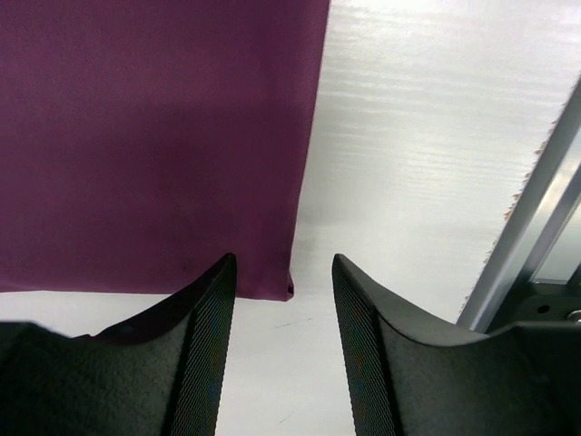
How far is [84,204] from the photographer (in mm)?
155

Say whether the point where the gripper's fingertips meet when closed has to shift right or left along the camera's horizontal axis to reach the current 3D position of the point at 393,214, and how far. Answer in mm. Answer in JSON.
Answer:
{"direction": "right", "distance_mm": 51}

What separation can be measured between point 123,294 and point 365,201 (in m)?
0.133

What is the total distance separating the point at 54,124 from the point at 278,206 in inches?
3.70

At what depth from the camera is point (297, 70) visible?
0.130 metres

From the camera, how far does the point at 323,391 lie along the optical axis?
0.237 metres

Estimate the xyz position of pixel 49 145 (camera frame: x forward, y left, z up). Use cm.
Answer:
(14.1, 9.7, 3.0)

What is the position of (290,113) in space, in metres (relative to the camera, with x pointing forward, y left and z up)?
(0.138, 0.001, 0.041)

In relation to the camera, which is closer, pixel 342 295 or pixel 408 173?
pixel 342 295

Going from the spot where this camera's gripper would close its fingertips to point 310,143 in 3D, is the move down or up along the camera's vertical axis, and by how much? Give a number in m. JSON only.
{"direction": "up", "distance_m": 0.050}

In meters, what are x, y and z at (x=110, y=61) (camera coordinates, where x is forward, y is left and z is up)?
(0.125, 0.064, 0.056)

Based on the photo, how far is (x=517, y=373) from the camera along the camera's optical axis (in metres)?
0.036

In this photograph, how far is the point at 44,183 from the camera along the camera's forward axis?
149mm

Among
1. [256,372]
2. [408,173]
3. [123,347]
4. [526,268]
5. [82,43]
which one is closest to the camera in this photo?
[123,347]

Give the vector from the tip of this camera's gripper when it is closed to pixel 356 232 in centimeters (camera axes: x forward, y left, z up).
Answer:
(2.2, -3.4, 1.2)

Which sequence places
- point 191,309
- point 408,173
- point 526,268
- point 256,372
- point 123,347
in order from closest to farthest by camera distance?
point 123,347, point 191,309, point 408,173, point 526,268, point 256,372

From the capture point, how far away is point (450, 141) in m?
0.149

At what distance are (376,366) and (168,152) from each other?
0.112 meters

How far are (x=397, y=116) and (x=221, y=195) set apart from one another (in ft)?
0.262

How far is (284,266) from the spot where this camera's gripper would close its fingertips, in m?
0.028

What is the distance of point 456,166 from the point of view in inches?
6.11

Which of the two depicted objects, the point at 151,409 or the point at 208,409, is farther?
the point at 208,409

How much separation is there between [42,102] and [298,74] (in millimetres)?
96

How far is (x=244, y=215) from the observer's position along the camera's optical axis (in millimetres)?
161

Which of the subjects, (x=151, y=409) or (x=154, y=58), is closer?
(x=151, y=409)

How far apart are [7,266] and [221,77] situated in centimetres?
13.9

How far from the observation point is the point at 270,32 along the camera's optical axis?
12.2 cm
